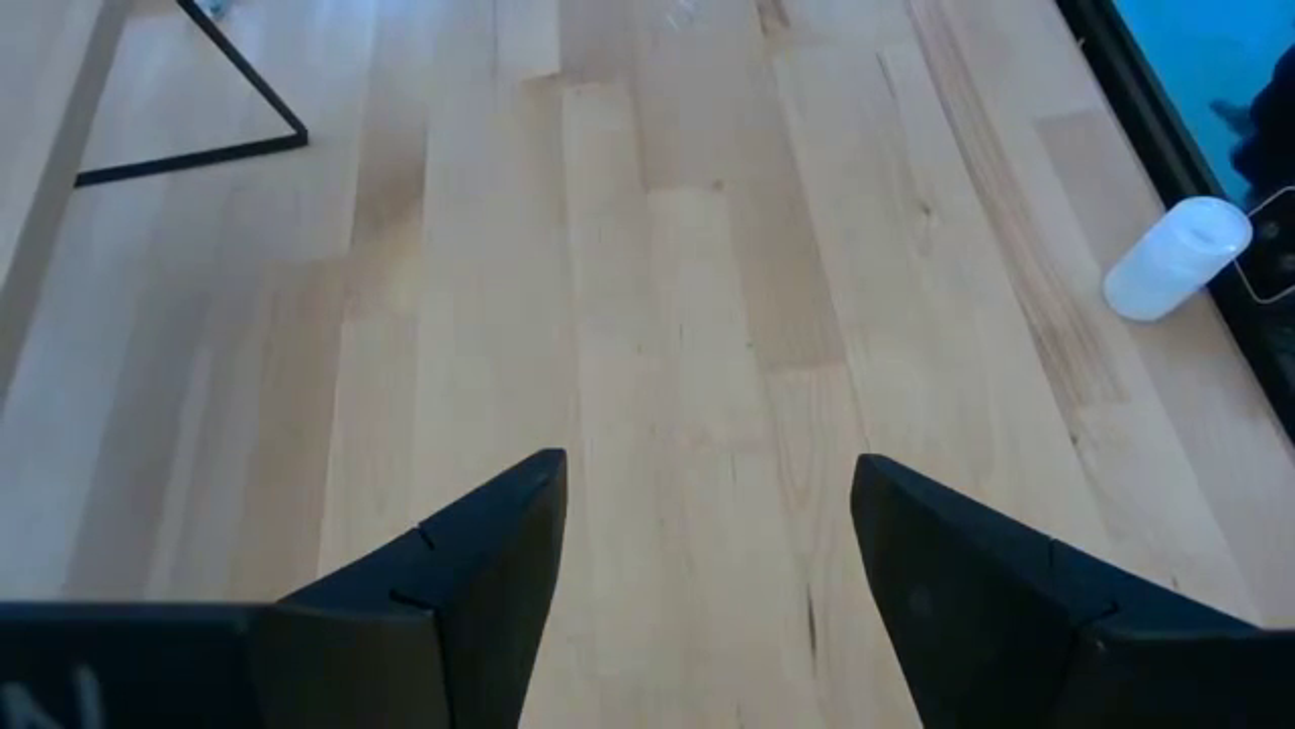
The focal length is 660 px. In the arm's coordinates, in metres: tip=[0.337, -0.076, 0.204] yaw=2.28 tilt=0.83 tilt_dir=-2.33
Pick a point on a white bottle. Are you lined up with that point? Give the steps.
White bottle: at (1198, 235)
Spot straight below the gripper: (729, 626)
Error right in the picture ≈ 0.212 m
Error up in the picture ≈ 0.149 m
Picture right, in the arm's axes = (cos(yaw), sin(yaw)) = (cos(2.28), sin(2.28)) = (-0.651, 0.759)
Picture up, in the arm's axes = (-sin(yaw), cos(yaw)) = (-0.759, -0.651)
Move = error right * picture right + error up * picture up = 0.212 * (-0.651, 0.759) + 0.149 * (-0.759, -0.651) = (-0.251, 0.064) m
Goal = tip + move = (0.337, -0.076) + (-0.251, 0.064) = (0.086, -0.012) m
Distance to move = sqrt((-0.251)^2 + 0.064^2) = 0.259 m
Lined up (within 0.02 m)? 0.259 >= 0.02, so no
